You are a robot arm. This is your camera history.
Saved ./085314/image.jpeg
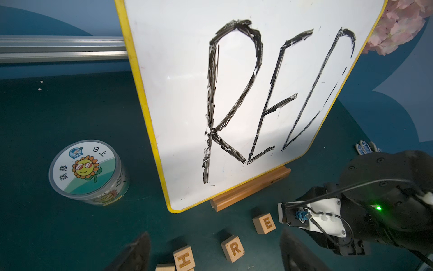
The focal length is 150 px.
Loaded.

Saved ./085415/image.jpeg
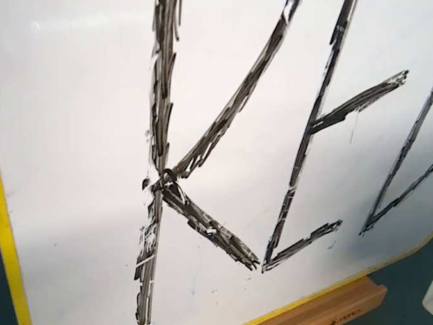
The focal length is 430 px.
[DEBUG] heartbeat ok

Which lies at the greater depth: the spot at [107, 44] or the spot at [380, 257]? spot at [380, 257]
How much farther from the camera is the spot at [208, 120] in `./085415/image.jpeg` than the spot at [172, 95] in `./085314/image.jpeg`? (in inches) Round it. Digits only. 2
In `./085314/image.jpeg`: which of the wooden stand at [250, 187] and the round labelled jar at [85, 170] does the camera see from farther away wooden stand
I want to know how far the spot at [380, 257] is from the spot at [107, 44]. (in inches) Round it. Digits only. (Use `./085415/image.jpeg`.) 11
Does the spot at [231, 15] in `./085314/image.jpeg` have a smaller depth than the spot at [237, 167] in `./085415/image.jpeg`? yes
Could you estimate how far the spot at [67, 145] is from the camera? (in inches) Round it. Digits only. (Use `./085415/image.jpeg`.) 6
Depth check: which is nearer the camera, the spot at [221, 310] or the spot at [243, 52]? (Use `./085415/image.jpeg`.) spot at [243, 52]
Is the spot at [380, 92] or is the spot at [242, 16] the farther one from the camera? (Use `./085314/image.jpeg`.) spot at [380, 92]
